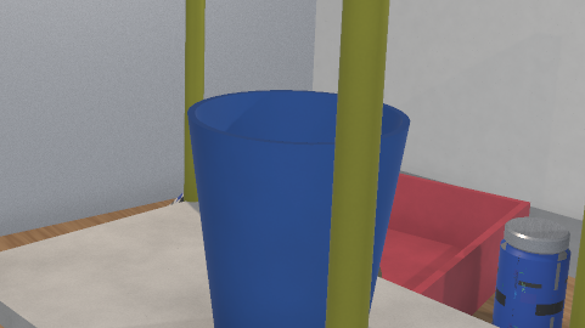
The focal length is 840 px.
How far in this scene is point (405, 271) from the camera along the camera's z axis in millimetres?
940

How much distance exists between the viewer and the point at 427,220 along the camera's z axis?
3.370 feet

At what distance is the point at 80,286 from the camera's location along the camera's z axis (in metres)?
0.411

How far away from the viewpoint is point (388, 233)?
1044 millimetres

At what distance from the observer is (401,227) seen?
3.443ft

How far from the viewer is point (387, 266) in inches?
37.43

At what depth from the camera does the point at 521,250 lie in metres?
0.773

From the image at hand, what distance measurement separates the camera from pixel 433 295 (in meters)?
0.751

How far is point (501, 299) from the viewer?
2.611 feet
